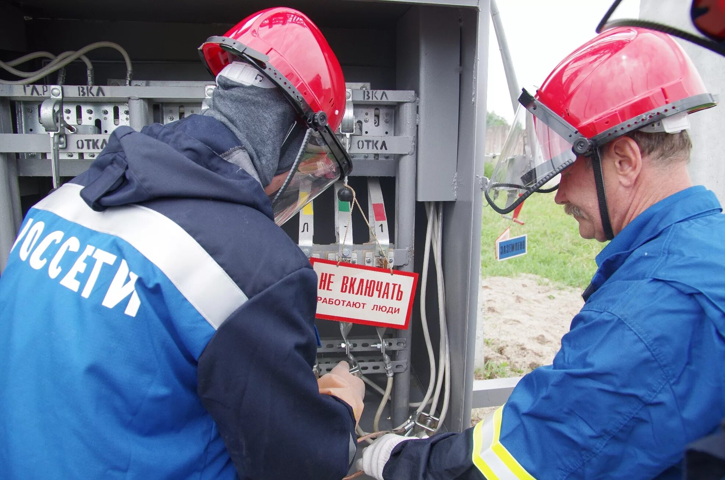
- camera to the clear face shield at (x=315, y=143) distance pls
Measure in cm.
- 100.9 centimeters.
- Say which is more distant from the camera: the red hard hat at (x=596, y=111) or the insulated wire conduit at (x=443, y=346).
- The insulated wire conduit.
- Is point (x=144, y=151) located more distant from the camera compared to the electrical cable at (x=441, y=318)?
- No.
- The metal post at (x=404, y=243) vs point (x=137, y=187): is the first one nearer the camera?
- No.
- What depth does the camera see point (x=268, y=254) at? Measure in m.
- 0.796 meters.
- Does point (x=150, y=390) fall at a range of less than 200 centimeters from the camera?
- Yes.
